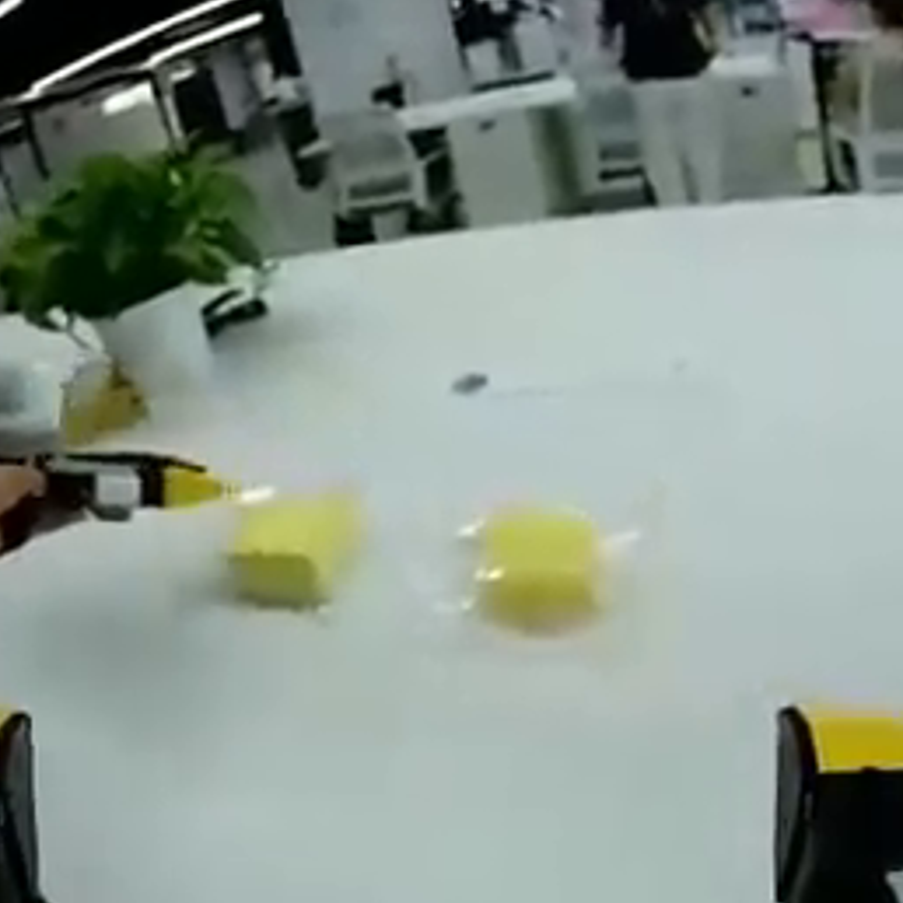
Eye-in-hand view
Prompt: After the wrist spins the camera half a turn around its viewing axis, where would the square yellow silicone block at <292, 551> be relative to the potted plant: right or left?
Response: Left.

Prompt: If the robot kept only the right half of the image, would the square yellow silicone block at <292, 551> still be visible?
Response: No.

